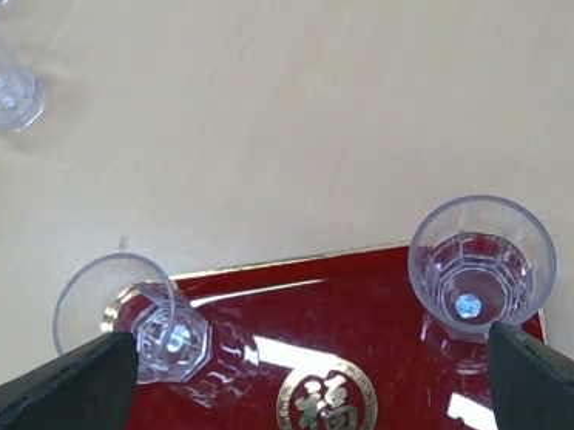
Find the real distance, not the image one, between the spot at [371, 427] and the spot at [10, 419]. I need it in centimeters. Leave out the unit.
25.0
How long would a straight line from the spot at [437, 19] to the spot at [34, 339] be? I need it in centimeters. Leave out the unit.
32.7
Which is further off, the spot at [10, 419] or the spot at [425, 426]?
spot at [425, 426]
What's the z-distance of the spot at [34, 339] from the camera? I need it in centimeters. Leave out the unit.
38.5
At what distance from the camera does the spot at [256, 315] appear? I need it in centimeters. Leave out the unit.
35.1
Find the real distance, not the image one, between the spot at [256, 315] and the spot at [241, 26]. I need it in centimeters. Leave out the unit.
20.7
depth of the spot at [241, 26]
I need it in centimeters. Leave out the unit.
43.7
